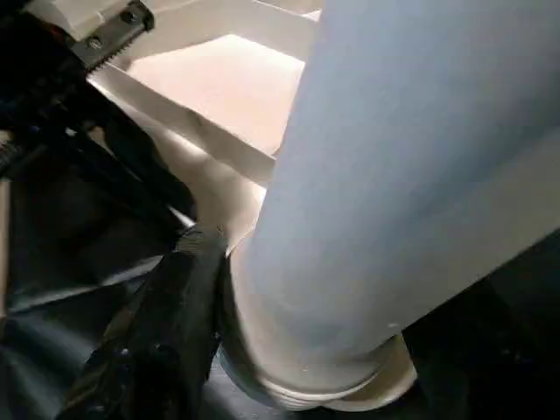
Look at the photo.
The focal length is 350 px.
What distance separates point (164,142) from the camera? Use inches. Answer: 10.6 inches.
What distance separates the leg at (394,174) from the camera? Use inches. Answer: 1.8 inches.
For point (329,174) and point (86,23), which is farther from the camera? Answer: Point (86,23).
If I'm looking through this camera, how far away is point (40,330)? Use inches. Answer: 7.7 inches.
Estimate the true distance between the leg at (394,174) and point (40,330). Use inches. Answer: 8.9 inches.
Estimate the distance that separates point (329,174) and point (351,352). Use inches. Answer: 1.9 inches.
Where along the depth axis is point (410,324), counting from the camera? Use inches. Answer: 3.1 inches.
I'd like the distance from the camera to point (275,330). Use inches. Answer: 3.1 inches.
